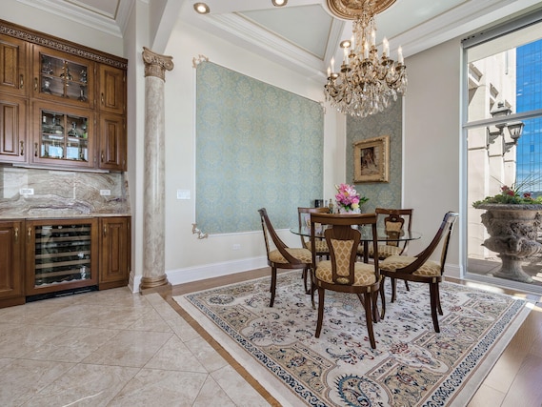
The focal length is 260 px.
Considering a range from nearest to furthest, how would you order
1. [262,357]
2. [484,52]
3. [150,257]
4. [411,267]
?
1. [262,357]
2. [411,267]
3. [150,257]
4. [484,52]

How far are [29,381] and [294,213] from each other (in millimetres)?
3997

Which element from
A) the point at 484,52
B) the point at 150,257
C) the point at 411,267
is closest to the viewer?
the point at 411,267

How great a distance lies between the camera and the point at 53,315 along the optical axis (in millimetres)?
2505

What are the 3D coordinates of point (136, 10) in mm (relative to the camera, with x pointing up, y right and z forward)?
(2362, -1654, 3146)

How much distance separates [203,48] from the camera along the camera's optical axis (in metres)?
3.77

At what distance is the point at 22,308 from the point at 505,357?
4.38m

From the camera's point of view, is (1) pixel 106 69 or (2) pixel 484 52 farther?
(2) pixel 484 52

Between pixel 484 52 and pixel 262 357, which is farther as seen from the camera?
pixel 484 52

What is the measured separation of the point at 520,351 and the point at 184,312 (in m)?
2.85

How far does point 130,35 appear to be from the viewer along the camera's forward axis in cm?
335

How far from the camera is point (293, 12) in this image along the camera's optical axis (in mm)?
3878

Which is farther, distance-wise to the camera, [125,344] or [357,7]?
[357,7]

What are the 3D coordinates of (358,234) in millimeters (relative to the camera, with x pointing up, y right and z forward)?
(-231, 657, 1956)

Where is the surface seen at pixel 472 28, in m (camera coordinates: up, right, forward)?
(2.47, 2.85, 3.70)

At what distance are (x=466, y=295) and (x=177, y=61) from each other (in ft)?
15.7

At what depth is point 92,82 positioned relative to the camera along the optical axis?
3269 mm

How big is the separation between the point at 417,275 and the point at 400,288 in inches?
48.7

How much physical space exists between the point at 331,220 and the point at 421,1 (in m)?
3.64

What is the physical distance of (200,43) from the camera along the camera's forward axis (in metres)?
3.74

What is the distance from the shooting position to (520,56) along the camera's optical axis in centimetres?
373

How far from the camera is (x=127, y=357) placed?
6.04ft

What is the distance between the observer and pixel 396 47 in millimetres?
4289
